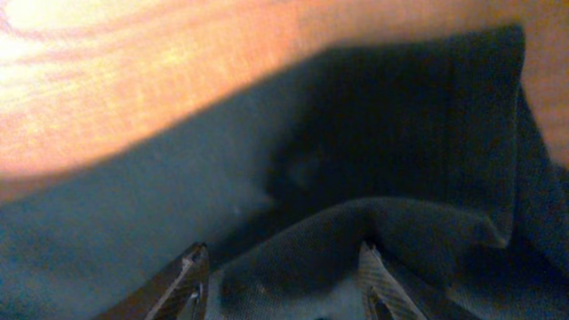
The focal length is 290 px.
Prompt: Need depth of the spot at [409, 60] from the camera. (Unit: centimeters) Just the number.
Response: 11.1

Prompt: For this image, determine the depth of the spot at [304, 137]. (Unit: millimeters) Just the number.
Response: 122

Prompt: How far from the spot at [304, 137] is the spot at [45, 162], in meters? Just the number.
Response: 0.177

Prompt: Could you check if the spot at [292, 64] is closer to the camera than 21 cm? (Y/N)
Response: Y

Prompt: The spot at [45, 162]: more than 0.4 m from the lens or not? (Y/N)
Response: N

